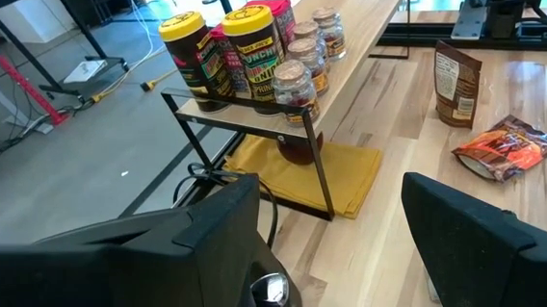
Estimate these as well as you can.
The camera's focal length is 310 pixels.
[request] How deep is the orange foil packet at 510,147 relative to the fingertips, in the gripper's pointing direction?
[reply] 28.1 cm
[request] Compute the distance along the gripper's forward axis from the finger tips to the brown packet at 457,66.
[reply] 32.3 cm
[request] from the fingertips, is the yellow cloth at 350,162 under 60 cm away
Answer yes or no.
[reply] yes
[request] Is the orange foil packet at 510,147 positioned to the left or right of the gripper in this frame?
[reply] right
[request] what's the in-plane offset to the brown packet at 457,66 from the tool tip's line
[reply] right by 20.3 cm, up by 0.3 cm
